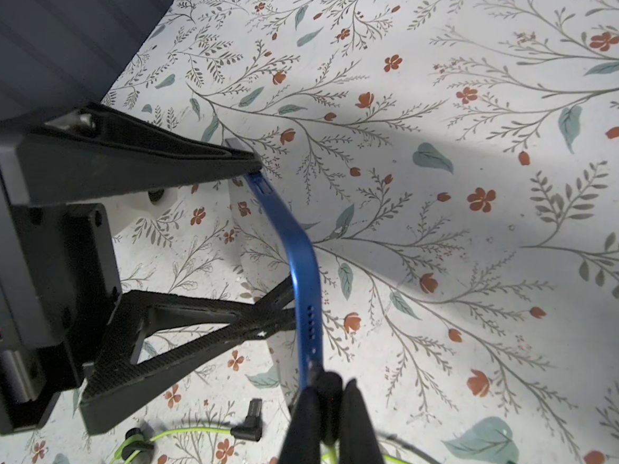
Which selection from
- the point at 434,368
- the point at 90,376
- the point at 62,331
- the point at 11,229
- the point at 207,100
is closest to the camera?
the point at 11,229

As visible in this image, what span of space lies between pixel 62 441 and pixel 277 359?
18.8 cm

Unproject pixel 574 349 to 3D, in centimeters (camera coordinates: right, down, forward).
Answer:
(13.2, 5.4, 17.0)

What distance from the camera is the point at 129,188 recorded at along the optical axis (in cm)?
11.7

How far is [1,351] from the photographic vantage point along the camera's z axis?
0.123 m

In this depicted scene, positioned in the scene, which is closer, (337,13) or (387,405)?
(387,405)

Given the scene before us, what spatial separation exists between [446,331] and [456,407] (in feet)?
0.116

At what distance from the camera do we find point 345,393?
0.091 meters

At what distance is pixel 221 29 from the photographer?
426 mm

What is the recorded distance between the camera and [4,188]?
10.0 cm

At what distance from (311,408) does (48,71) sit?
0.588 m

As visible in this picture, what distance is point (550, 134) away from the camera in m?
0.210

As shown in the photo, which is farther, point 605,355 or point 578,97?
point 578,97

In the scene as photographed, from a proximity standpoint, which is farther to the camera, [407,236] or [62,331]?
[407,236]

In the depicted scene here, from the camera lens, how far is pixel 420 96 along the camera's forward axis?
26.3cm

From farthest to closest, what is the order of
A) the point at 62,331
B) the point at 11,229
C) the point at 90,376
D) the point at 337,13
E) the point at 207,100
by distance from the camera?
the point at 207,100 > the point at 337,13 > the point at 90,376 > the point at 62,331 > the point at 11,229

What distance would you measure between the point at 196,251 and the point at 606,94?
1.024ft

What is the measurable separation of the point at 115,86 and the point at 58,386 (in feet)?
1.429

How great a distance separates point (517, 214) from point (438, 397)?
0.108 m

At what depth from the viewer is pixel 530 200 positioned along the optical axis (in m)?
0.203

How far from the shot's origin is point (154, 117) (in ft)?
1.358

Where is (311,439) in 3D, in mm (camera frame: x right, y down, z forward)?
(1, 38, 72)

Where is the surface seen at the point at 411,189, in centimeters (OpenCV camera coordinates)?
(7.1, -2.8, 23.9)
